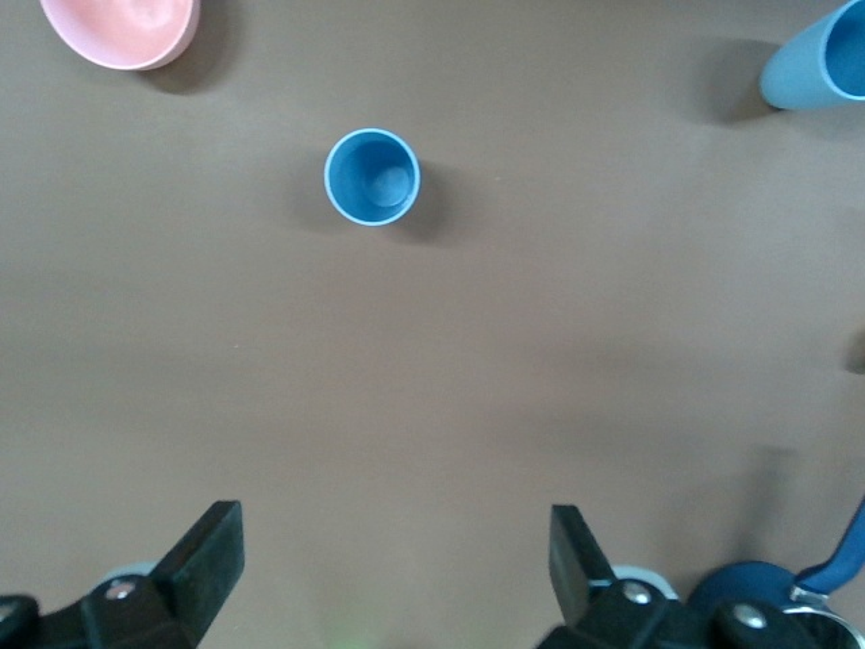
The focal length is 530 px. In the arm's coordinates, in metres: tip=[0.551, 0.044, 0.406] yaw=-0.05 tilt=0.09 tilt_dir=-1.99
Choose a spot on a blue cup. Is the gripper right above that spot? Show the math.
Blue cup: at (371, 168)
Where the gripper would land: (434, 307)
Offset right in the picture: about -0.062 m
Offset up in the picture: about 0.145 m
Picture right, in the arm's axes = (cos(yaw), sin(yaw)) = (cos(-0.05), sin(-0.05)) = (0.999, -0.050)
Picture up, in the arm's axes = (-sin(yaw), cos(yaw)) = (0.050, 0.999)
Move = offset right * picture right + offset up * picture up = -0.062 * (0.999, -0.050) + 0.145 * (0.050, 0.999) = (-0.055, 0.148) m
Goal = tip + move = (0.551, 0.044) + (-0.055, 0.148) = (0.496, 0.192) m
Distance to move = sqrt((-0.055)^2 + 0.148^2) = 0.158 m
Lined up (within 0.02 m)? 0.158 >= 0.02, so no
